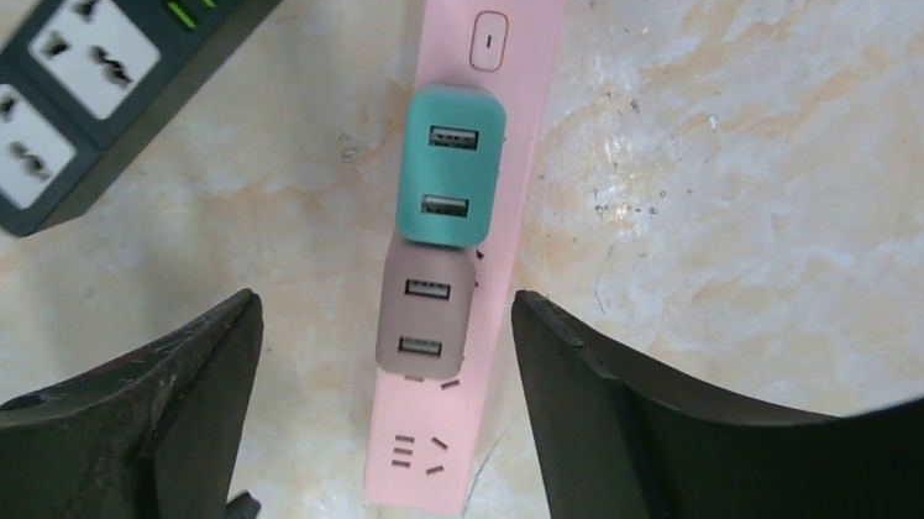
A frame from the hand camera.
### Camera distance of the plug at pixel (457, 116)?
The range from the camera to the plug at pixel (457, 116) is 13.5 centimetres.

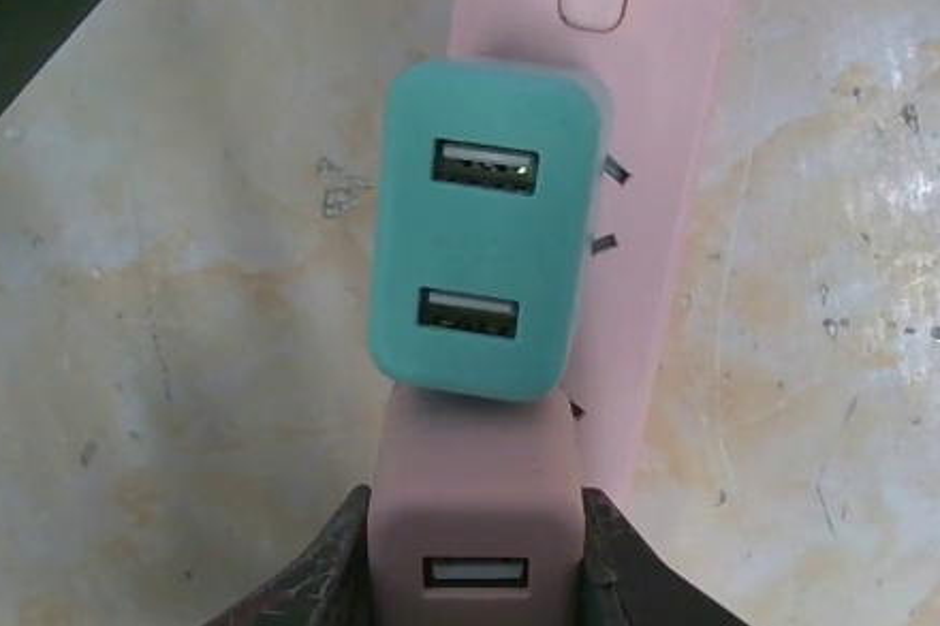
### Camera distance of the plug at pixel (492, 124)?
The range from the camera to the plug at pixel (492, 124) is 10.6 centimetres.

